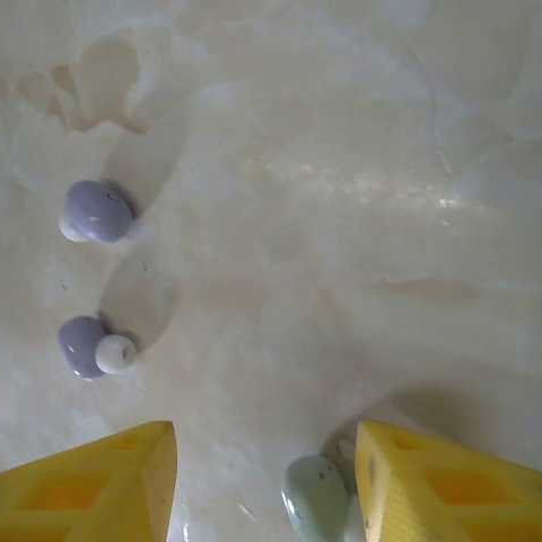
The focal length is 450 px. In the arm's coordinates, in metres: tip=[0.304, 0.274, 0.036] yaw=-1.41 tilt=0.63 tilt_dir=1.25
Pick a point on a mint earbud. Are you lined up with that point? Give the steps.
Mint earbud: at (314, 497)
Spot straight below the gripper: (318, 398)
Error right in the picture ≈ 0.004 m
Error up in the picture ≈ -0.022 m
Picture right, in the arm's axes = (cos(yaw), sin(yaw)) = (cos(-1.41), sin(-1.41)) = (0.160, -0.987)
Picture up, in the arm's axes = (-sin(yaw), cos(yaw)) = (0.987, 0.160)
Move = error right × picture right + error up × picture up = 0.004 × (0.160, -0.987) + (-0.022) × (0.987, 0.160) = (-0.021, -0.007) m
New position = tip + move = (0.304, 0.274) + (-0.021, -0.007) = (0.283, 0.267) m
Distance to move = √((-0.021)² + (-0.007)²) = 0.022 m
Lined up (within 0.02 m)? 0.022 ≥ 0.02, so no
